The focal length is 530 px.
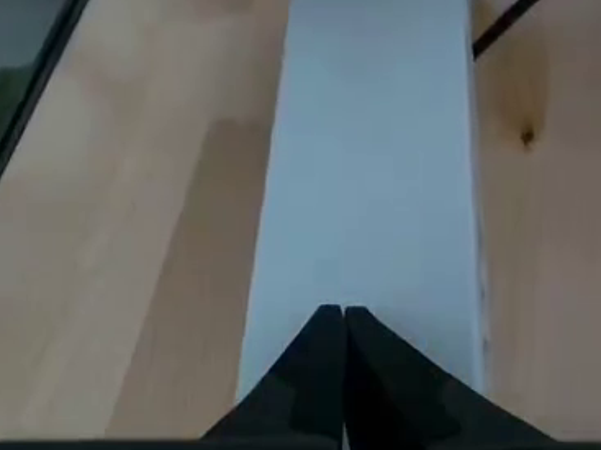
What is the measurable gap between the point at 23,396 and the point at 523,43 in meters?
0.208

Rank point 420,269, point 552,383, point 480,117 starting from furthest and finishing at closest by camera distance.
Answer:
point 480,117, point 552,383, point 420,269

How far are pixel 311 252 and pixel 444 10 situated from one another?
74 mm

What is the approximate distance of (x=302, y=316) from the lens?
4.29 inches

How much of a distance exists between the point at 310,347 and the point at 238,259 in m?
0.095

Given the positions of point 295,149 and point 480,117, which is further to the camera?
point 480,117

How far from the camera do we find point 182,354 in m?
0.169

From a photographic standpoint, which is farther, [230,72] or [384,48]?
[230,72]

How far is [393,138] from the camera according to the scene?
0.406 ft

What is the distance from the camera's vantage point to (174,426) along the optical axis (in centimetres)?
15.9

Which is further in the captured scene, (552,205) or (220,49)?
(220,49)

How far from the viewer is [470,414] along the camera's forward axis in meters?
0.064

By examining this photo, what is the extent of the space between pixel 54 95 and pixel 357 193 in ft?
0.627

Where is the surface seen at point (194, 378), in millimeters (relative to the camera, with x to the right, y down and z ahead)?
(-33, 48, 163)

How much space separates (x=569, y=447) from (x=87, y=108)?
241 mm

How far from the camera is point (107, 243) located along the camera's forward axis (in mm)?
200

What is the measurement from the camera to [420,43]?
13.5 cm

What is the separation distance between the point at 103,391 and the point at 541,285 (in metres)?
0.138

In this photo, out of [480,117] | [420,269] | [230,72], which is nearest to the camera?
[420,269]

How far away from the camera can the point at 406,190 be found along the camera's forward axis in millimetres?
118

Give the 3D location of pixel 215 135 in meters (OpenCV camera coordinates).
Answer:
(-0.033, -0.034, 0.205)

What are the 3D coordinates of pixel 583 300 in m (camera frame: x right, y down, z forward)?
(0.073, 0.019, 0.137)

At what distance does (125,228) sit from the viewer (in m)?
0.200
